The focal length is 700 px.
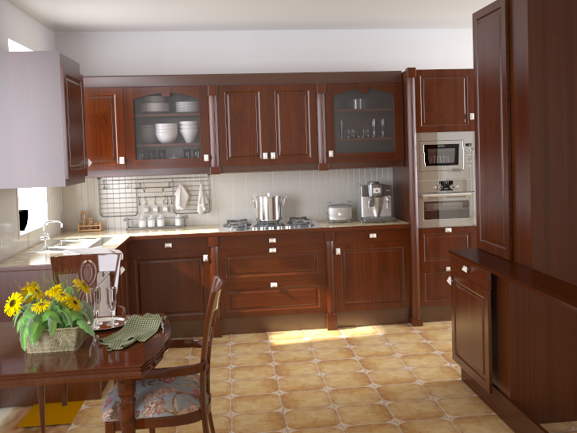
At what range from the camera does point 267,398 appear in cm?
413

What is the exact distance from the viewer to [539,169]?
11.3 feet

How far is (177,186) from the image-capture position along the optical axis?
5939 mm

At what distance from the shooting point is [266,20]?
545 centimetres

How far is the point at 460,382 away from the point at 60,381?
2664mm

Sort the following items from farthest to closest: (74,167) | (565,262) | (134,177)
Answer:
(134,177), (74,167), (565,262)

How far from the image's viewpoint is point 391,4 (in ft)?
16.2

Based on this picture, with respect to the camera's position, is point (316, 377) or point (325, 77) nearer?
point (316, 377)

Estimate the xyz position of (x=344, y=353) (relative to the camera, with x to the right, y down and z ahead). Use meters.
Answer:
(0.39, 0.95, 4.93)

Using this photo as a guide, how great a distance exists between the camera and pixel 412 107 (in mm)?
5414

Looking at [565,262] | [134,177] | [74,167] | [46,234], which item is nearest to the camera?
[565,262]

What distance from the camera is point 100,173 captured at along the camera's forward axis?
5.48 metres

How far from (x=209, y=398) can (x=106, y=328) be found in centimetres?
49

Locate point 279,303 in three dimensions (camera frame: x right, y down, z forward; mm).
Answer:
(-66, 678, 5548)

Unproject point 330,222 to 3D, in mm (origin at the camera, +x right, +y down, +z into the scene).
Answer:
(347, 48, 5770)

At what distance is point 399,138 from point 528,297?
2374 millimetres

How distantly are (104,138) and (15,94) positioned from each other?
139 cm

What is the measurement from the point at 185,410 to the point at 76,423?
63.0 inches

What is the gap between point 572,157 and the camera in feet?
11.3

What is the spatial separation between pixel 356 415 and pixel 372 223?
2129 millimetres

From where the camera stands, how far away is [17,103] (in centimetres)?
406

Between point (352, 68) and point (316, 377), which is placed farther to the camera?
point (352, 68)

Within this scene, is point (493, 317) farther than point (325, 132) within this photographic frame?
No
